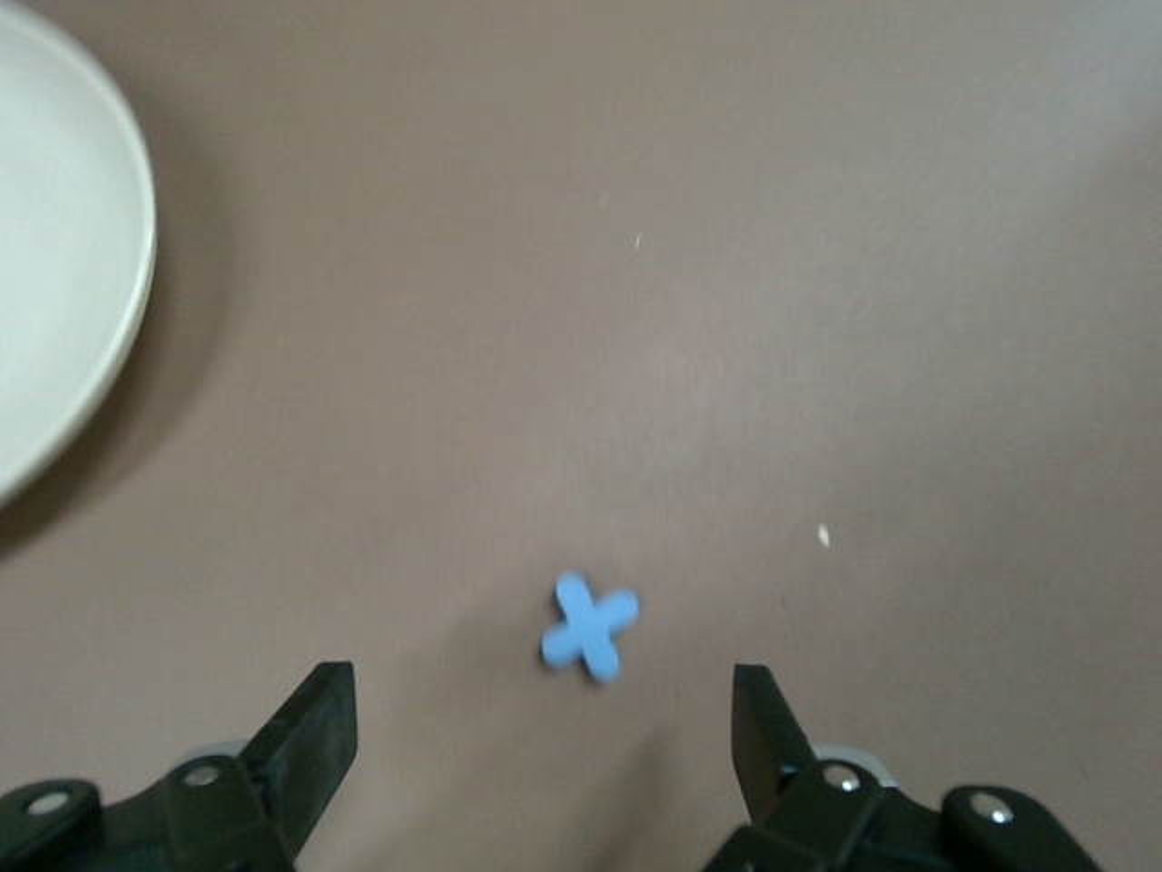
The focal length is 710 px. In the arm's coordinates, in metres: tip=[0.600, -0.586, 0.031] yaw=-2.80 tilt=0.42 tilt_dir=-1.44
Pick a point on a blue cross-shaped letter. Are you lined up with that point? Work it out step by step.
Blue cross-shaped letter: pixel (589, 627)
Going straight down, the gripper lands at: (539, 705)
Offset right in the picture ≈ 0.014 m
Offset up in the picture ≈ 0.021 m
Picture right, in the arm's axes = (cos(yaw), sin(yaw)) = (cos(-2.80), sin(-2.80)) = (-0.942, -0.335)
Picture up, in the arm's axes = (-sin(yaw), cos(yaw)) = (0.335, -0.942)
Move = offset right · picture right + offset up · picture up = 0.014 · (-0.942, -0.335) + 0.021 · (0.335, -0.942) = (-0.006, -0.024) m
Target = tip + move = (0.600, -0.586) + (-0.006, -0.024) = (0.594, -0.610) m
Distance to move = √((-0.006)² + (-0.024)²) = 0.025 m
Lined up (within 0.02 m)? 0.025 ≥ 0.02, so no
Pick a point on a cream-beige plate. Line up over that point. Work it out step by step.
Cream-beige plate: pixel (55, 275)
Going straight down, the gripper lands at: (539, 705)
Offset right in the picture ≈ -0.151 m
Offset up in the picture ≈ 0.128 m
Picture right, in the arm's axes = (cos(yaw), sin(yaw)) = (cos(-2.80), sin(-2.80)) = (-0.942, -0.335)
Picture up, in the arm's axes = (-sin(yaw), cos(yaw)) = (0.335, -0.942)
Move = offset right · picture right + offset up · picture up = -0.151 · (-0.942, -0.335) + 0.128 · (0.335, -0.942) = (0.185, -0.070) m
Target = tip + move = (0.600, -0.586) + (0.185, -0.070) = (0.785, -0.656) m
Distance to move = √(0.185² + (-0.070)²) = 0.198 m
Lined up before the move (within 0.02 m)? 0.198 ≥ 0.02, so no
